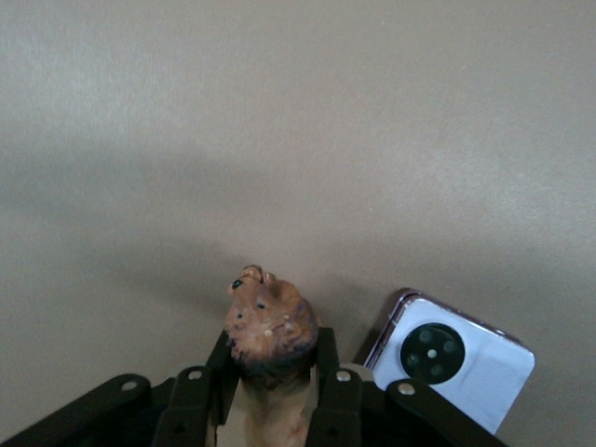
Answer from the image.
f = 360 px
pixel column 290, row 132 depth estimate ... 18 cm.
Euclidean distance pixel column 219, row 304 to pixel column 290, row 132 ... 9 cm.
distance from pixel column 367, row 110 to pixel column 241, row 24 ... 7 cm.
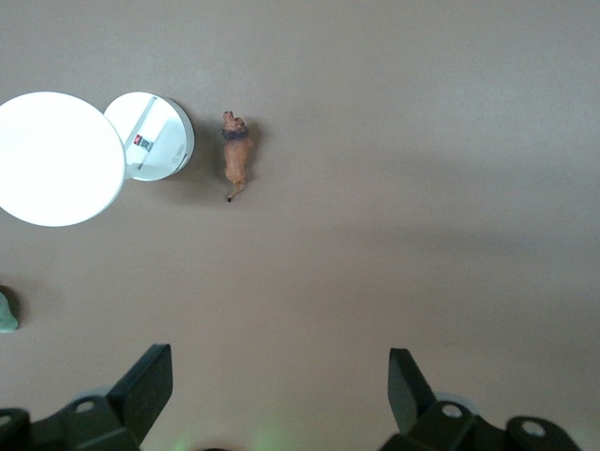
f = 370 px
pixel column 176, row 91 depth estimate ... 51 cm.
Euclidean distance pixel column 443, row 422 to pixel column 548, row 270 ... 59 cm.
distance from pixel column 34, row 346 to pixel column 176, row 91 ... 50 cm.
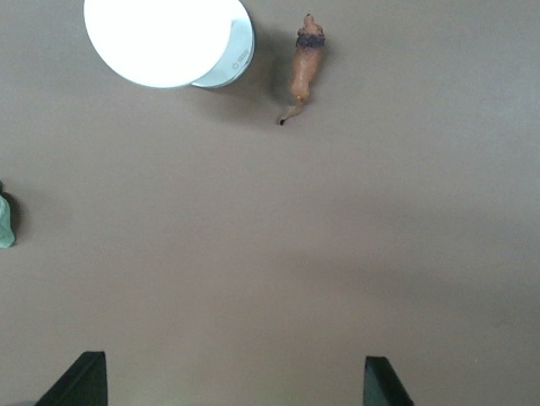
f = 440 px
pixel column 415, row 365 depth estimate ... 65 cm.
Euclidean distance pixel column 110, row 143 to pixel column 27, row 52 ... 16 cm.
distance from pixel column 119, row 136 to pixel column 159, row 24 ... 28 cm.
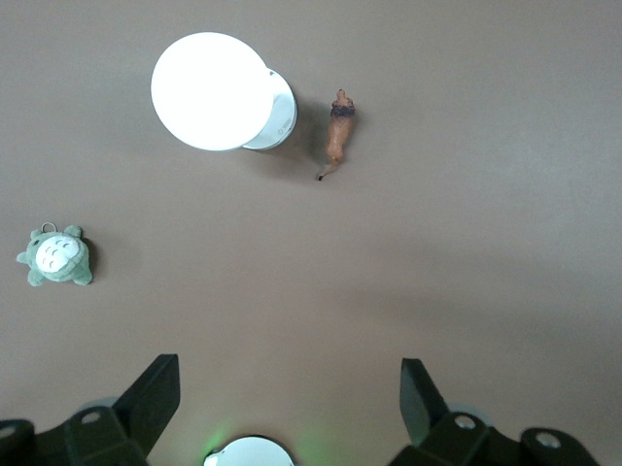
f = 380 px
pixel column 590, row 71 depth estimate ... 55 cm.
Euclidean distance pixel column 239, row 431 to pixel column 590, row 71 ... 82 cm.
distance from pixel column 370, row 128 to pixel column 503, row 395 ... 51 cm.
